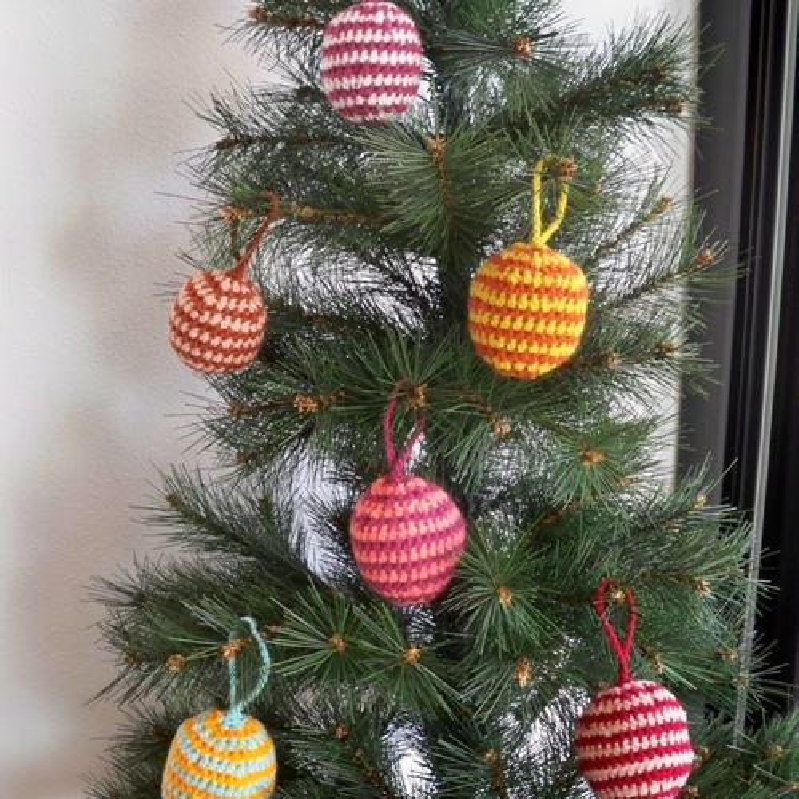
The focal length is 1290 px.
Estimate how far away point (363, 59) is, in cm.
66.3
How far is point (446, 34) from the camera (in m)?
0.72
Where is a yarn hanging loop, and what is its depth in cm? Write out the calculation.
Position in the image: (234, 678)
Opposite edges: (235, 721), (254, 620)
Size in pixels = √((254 − 235)² + (721 − 620)²) = 103 px
Real size ≈ 5.5 cm
Depth = focal length × real size ÷ size in pixels = 1290 × 5.5 ÷ 103 = 68.9 cm
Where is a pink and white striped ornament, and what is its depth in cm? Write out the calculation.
Position in the image: (406, 529)
Opposite edges: (397, 384), (413, 603)
Size in pixels = √((413 − 397)² + (603 − 384)²) = 220 px
Real size ≈ 11.0 cm
Depth = focal length × real size ÷ size in pixels = 1290 × 11.0 ÷ 220 = 64.5 cm
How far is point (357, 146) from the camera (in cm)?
74.6
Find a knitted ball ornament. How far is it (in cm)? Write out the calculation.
Position in the image: (529, 301)
Opposite edges: (515, 376), (555, 157)
Size in pixels = √((555 − 515)² + (376 − 157)²) = 223 px
Real size ≈ 11.0 cm
Depth = focal length × real size ÷ size in pixels = 1290 × 11.0 ÷ 223 = 63.6 cm
